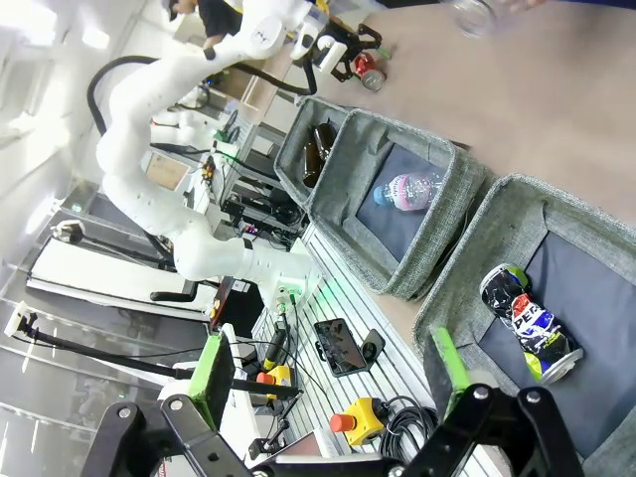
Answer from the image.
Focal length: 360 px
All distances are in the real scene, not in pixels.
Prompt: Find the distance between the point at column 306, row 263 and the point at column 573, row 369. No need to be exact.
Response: 84 centimeters

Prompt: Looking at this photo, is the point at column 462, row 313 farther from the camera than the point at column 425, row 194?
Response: No

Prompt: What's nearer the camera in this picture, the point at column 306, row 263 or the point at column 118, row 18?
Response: The point at column 306, row 263

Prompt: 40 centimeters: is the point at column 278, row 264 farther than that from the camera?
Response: Yes

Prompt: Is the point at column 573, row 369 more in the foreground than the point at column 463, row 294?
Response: Yes

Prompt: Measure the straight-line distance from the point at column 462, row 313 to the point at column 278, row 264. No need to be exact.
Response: 69 centimeters

